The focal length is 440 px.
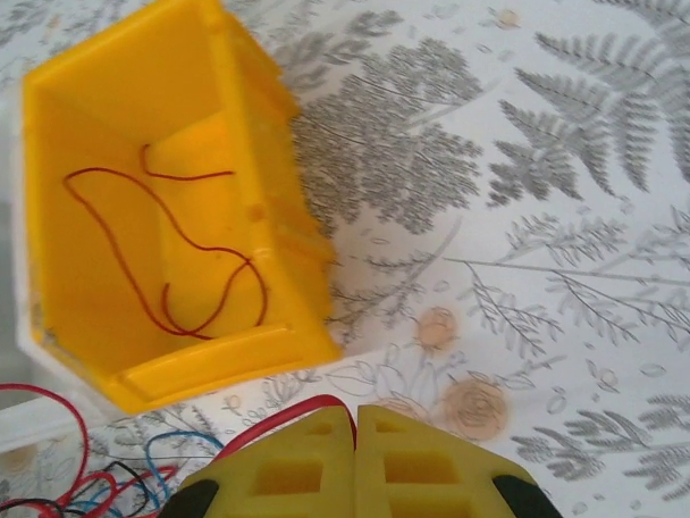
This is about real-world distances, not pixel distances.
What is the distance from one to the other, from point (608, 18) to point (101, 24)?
347mm

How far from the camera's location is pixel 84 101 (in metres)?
0.240

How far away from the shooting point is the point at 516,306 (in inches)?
7.82

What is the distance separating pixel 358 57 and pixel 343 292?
13.4cm

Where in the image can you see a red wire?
(242, 260)

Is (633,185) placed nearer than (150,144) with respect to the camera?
Yes

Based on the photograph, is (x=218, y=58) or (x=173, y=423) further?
(x=173, y=423)

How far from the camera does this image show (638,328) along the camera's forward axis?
0.180 meters

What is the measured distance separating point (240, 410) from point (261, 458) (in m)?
0.183

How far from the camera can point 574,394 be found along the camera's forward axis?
184 mm

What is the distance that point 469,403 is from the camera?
0.652 feet

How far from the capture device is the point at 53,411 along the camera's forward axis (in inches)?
9.19

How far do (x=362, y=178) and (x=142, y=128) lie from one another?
0.144 m

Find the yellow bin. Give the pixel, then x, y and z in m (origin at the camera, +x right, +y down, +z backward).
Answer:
(291, 212), at (-0.023, -0.019, -0.188)

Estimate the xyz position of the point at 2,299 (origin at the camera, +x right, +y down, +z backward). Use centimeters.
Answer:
(-23.4, 2.8, -30.2)

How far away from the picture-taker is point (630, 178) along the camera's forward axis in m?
0.191

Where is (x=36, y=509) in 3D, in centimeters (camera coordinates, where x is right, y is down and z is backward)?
(-19.4, 15.7, -27.8)

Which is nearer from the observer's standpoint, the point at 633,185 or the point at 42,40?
the point at 633,185

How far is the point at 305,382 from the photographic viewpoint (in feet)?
0.750
